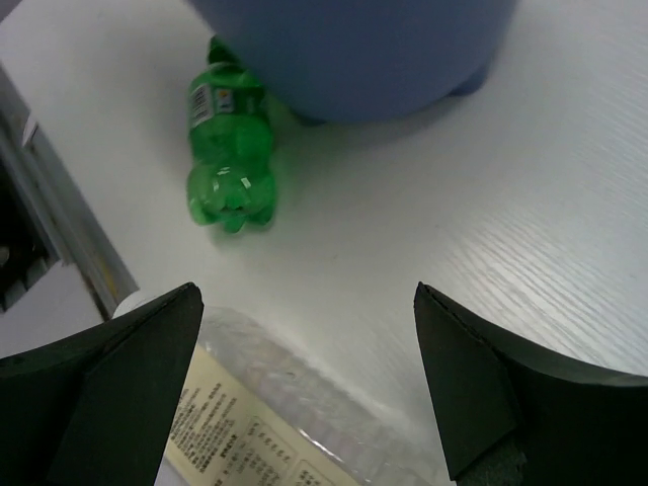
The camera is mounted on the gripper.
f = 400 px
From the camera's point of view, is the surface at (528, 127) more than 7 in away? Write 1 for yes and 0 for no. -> 1
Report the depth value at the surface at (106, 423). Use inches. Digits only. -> 3.4
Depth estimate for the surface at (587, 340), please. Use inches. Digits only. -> 8.4
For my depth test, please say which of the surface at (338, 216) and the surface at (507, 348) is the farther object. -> surface at (338, 216)
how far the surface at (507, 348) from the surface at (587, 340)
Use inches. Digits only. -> 6.6
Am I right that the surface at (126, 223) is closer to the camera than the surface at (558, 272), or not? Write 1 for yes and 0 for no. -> 0
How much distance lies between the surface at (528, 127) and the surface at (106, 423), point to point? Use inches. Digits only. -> 10.8
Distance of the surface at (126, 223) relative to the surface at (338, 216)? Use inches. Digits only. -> 7.8
